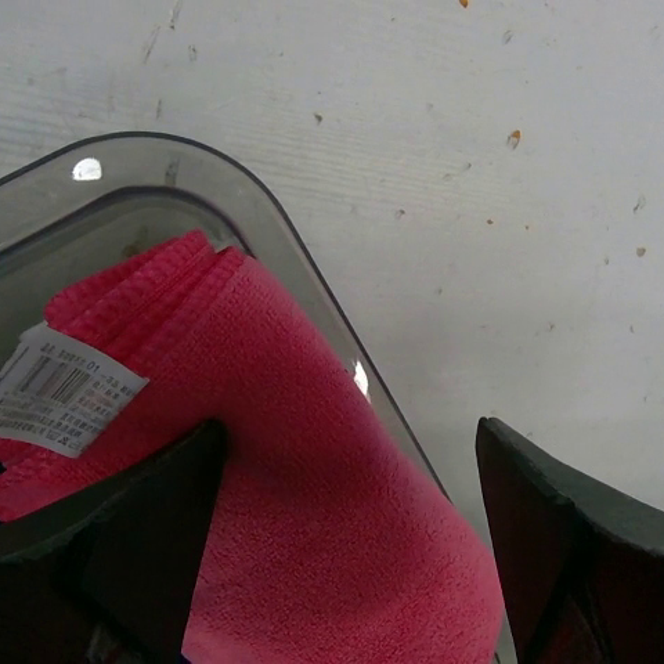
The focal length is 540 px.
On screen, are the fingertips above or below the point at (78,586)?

above

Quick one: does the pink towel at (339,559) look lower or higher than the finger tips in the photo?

lower

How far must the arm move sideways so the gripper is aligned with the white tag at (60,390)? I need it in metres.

0.065 m left

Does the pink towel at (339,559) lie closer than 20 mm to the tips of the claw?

no

